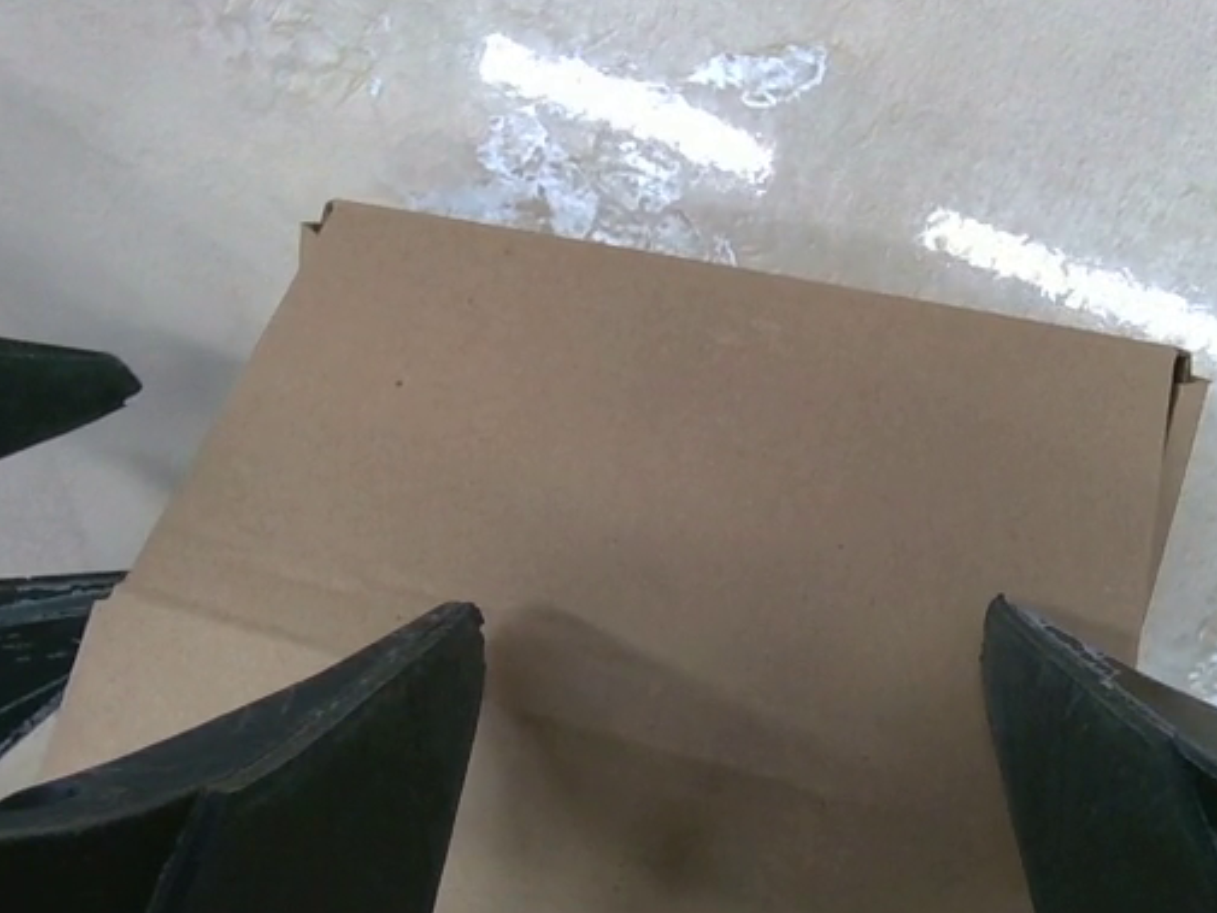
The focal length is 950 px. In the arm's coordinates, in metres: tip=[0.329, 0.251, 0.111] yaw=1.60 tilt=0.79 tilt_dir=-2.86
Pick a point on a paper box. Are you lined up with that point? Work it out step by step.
Paper box: at (731, 502)
Where the gripper would land if lowered straight down: (740, 607)
Offset right in the image ~ -0.004 m
Offset up in the image ~ 0.016 m
Image right, in the arm's axes = (cos(yaw), sin(yaw)) = (cos(1.60), sin(1.60)) = (-0.029, 1.000)
Image up, in the arm's axes = (-sin(yaw), cos(yaw)) = (-1.000, -0.029)
Move = offset right * image right + offset up * image up = -0.004 * (-0.029, 1.000) + 0.016 * (-1.000, -0.029) = (-0.016, -0.004) m
Goal = tip + move = (0.329, 0.251) + (-0.016, -0.004) = (0.313, 0.247) m
Distance to move = sqrt((-0.016)**2 + (-0.004)**2) = 0.016 m
Lined up (within 0.02 m)? 0.016 < 0.02, so yes
